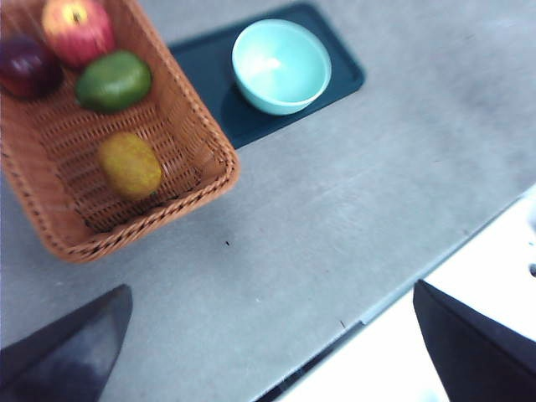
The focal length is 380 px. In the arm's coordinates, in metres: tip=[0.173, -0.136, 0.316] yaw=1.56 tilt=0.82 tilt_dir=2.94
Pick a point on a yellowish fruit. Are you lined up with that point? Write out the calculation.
Yellowish fruit: pixel (130, 165)
Spot straight below the gripper: (218, 353)
Gap right in the image ≈ -0.102 m
Gap up in the image ≈ 0.167 m
Image right, in the arm's axes = (cos(yaw), sin(yaw)) = (cos(1.56), sin(1.56)) = (0.011, 1.000)
Image up, in the arm's axes = (-sin(yaw), cos(yaw)) = (-1.000, 0.011)
Move = gap right · image right + gap up · image up = -0.102 · (0.011, 1.000) + 0.167 · (-1.000, 0.011) = (-0.168, -0.100) m
Goal = tip + move = (0.173, -0.136) + (-0.168, -0.100) = (0.005, -0.236) m
Length of the move = √((-0.168)² + (-0.100)²) = 0.196 m
Lined up (within 0.02 m)? 0.196 ≥ 0.02, so no
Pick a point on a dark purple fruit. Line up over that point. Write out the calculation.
Dark purple fruit: pixel (27, 65)
Spot straight below the gripper: (218, 353)
Gap right in the image ≈ -0.213 m
Gap up in the image ≈ 0.262 m
Image right, in the arm's axes = (cos(yaw), sin(yaw)) = (cos(1.56), sin(1.56)) = (0.011, 1.000)
Image up, in the arm's axes = (-sin(yaw), cos(yaw)) = (-1.000, 0.011)
Move = gap right · image right + gap up · image up = -0.213 · (0.011, 1.000) + 0.262 · (-1.000, 0.011) = (-0.264, -0.210) m
Goal = tip + move = (0.173, -0.136) + (-0.264, -0.210) = (-0.091, -0.346) m
Length of the move = √((-0.264)² + (-0.210)²) = 0.337 m
Already lined up (within 0.02 m)? 0.337 ≥ 0.02, so no
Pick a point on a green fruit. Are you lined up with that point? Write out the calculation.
Green fruit: pixel (114, 81)
Spot straight below the gripper: (218, 353)
Gap right in the image ≈ -0.131 m
Gap up in the image ≈ 0.261 m
Image right, in the arm's axes = (cos(yaw), sin(yaw)) = (cos(1.56), sin(1.56)) = (0.011, 1.000)
Image up, in the arm's axes = (-sin(yaw), cos(yaw)) = (-1.000, 0.011)
Move = gap right · image right + gap up · image up = -0.131 · (0.011, 1.000) + 0.261 · (-1.000, 0.011) = (-0.262, -0.128) m
Goal = tip + move = (0.173, -0.136) + (-0.262, -0.128) = (-0.089, -0.264) m
Length of the move = √((-0.262)² + (-0.128)²) = 0.292 m
Lined up (within 0.02 m)? 0.292 ≥ 0.02, so no
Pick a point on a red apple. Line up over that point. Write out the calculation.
Red apple: pixel (77, 29)
Spot straight below the gripper: (218, 353)
Gap right in the image ≈ -0.169 m
Gap up in the image ≈ 0.302 m
Image right, in the arm's axes = (cos(yaw), sin(yaw)) = (cos(1.56), sin(1.56)) = (0.011, 1.000)
Image up, in the arm's axes = (-sin(yaw), cos(yaw)) = (-1.000, 0.011)
Move = gap right · image right + gap up · image up = -0.169 · (0.011, 1.000) + 0.302 · (-1.000, 0.011) = (-0.304, -0.166) m
Goal = tip + move = (0.173, -0.136) + (-0.304, -0.166) = (-0.131, -0.302) m
Length of the move = √((-0.304)² + (-0.166)²) = 0.346 m
Already lined up (within 0.02 m)? 0.346 ≥ 0.02, so no
